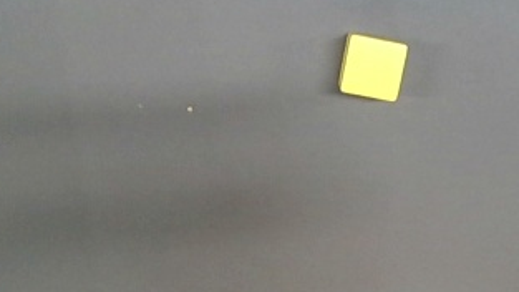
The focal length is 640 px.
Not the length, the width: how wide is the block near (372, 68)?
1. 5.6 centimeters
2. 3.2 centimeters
1.
